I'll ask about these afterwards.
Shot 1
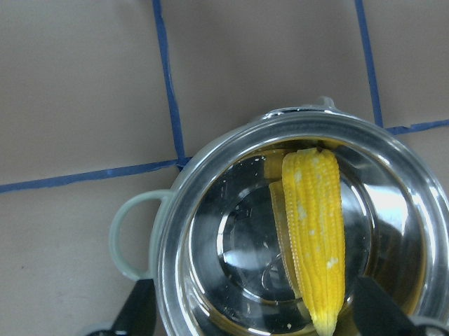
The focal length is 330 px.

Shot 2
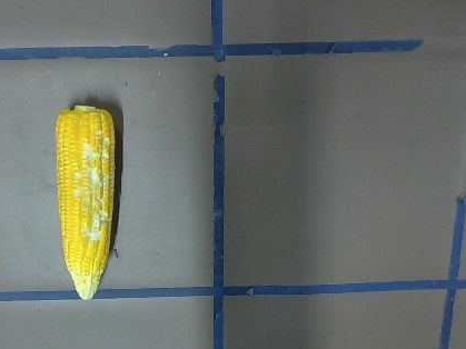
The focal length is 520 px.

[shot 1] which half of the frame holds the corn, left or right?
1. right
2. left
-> 1.
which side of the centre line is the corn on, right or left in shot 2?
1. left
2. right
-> 1.
